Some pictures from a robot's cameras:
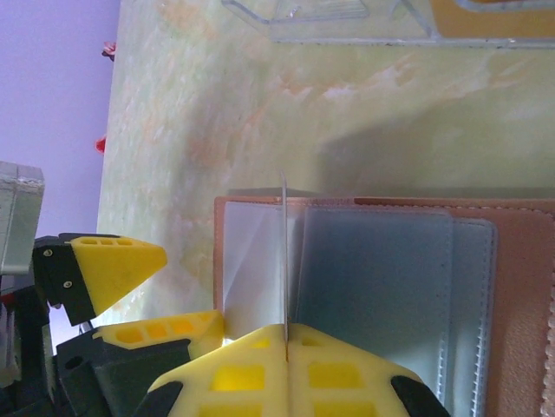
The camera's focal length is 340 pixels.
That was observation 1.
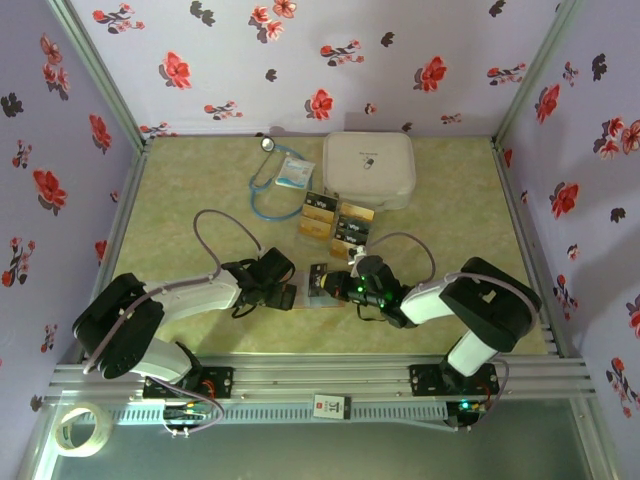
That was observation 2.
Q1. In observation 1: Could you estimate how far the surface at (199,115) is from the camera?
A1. ~246 millimeters

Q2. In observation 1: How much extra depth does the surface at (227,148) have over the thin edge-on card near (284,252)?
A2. ~72 millimeters

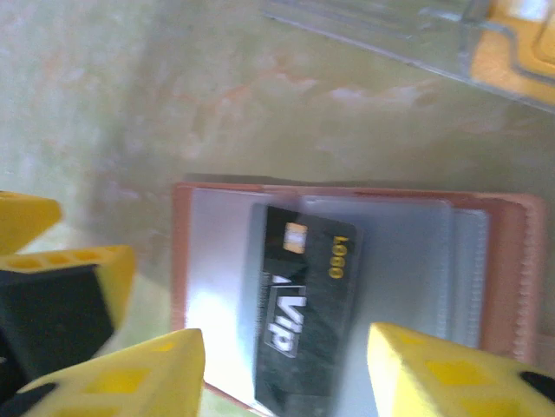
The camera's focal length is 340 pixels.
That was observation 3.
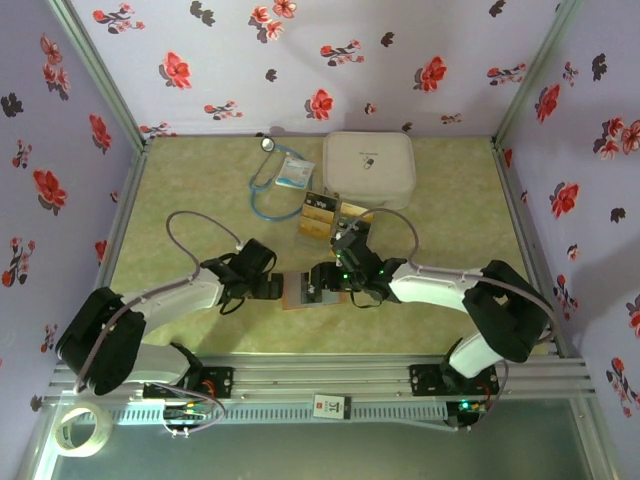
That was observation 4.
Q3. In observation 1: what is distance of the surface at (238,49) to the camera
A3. ~204 millimeters

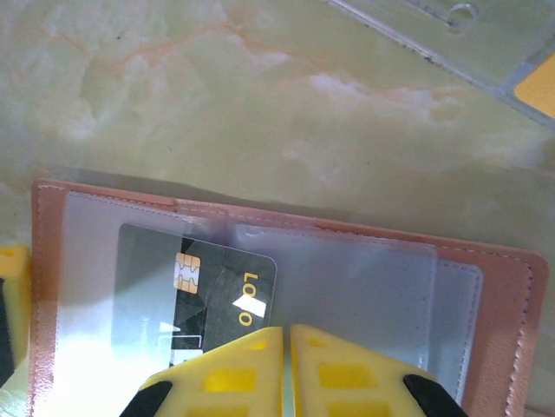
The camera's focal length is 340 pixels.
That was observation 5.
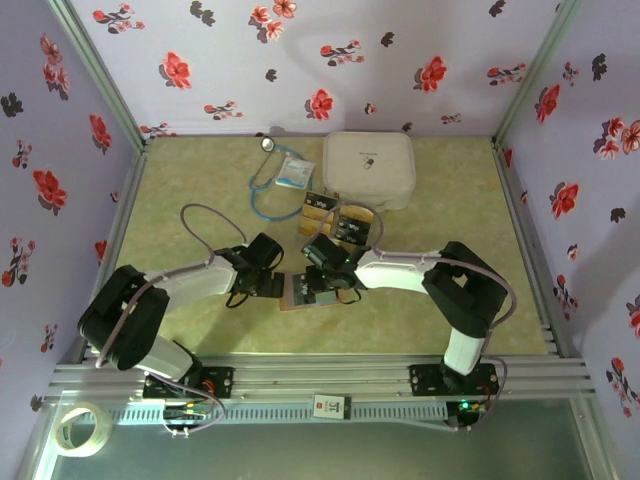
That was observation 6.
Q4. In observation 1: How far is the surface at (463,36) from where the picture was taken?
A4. ~95 millimeters

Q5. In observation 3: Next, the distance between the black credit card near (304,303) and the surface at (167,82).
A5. ~151 millimeters

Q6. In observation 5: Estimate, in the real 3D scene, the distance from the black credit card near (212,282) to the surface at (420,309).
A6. ~61 millimeters

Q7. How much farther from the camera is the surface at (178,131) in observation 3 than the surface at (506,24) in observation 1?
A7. 110 millimeters

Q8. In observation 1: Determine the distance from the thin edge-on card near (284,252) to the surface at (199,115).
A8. ~155 millimeters

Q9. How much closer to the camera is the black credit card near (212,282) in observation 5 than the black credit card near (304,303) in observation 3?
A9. 30 millimeters

